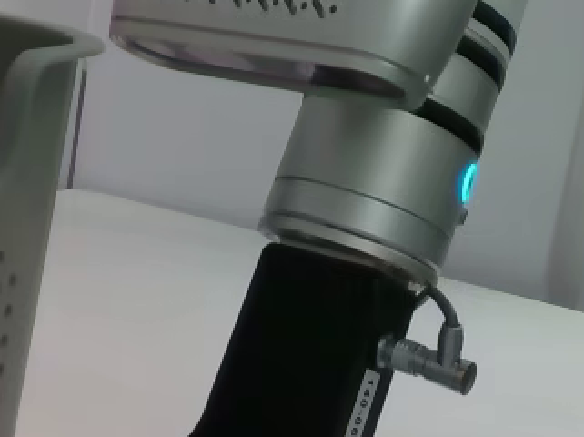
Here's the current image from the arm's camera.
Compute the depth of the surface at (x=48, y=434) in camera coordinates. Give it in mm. 510
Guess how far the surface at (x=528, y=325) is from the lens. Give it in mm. 750
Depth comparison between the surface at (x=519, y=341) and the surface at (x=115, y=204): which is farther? surface at (x=115, y=204)
